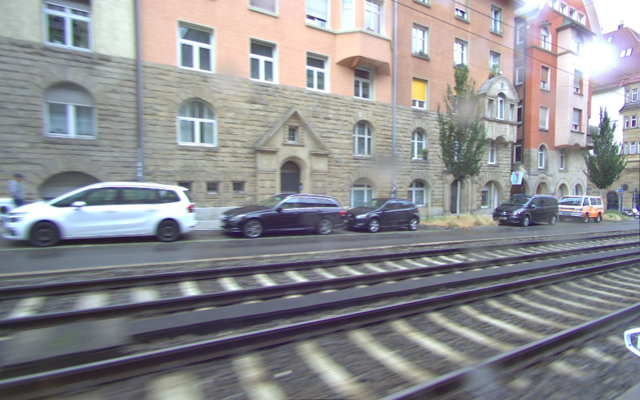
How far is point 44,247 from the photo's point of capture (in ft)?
26.6

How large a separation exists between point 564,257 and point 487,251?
190 cm

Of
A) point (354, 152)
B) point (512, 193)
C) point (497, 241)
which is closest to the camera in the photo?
point (497, 241)

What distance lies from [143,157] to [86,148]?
6.33 feet

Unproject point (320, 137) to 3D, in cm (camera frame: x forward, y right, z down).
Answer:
(1736, -13, -329)

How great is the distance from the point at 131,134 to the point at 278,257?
9.71 m

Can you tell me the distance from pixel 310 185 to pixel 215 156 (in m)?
5.06

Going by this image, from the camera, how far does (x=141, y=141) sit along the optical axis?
1345 centimetres

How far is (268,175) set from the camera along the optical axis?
53.1 ft

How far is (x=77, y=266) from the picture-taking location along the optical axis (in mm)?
8654

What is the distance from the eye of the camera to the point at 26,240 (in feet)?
28.3

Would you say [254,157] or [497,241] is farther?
[254,157]

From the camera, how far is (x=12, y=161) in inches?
454

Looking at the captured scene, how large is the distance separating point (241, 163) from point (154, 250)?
273 inches

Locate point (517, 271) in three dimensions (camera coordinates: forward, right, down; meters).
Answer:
(6.98, 4.16, 1.40)

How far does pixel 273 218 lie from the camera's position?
11.6m

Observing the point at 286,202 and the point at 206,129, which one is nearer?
the point at 286,202

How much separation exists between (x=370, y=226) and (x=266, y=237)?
506 centimetres

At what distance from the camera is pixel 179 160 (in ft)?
46.9

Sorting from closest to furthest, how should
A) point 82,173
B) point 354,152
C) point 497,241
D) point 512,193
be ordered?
1. point 497,241
2. point 82,173
3. point 354,152
4. point 512,193

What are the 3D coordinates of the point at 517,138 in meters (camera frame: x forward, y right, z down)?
(29.47, 17.49, -5.55)

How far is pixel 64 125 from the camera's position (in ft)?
41.7

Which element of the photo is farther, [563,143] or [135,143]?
[563,143]
